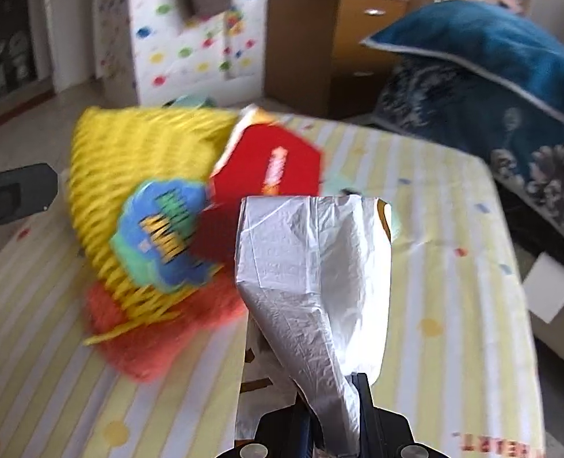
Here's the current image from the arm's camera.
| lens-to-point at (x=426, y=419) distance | 14.9 cm |
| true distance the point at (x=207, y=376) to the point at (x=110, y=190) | 11.6 cm |
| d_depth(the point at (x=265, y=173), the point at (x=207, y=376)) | 5.7 cm |
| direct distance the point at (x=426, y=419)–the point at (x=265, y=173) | 17.3 cm |
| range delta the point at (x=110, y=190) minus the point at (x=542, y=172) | -20.4 cm |
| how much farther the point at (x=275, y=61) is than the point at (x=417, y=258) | 126.0 cm |
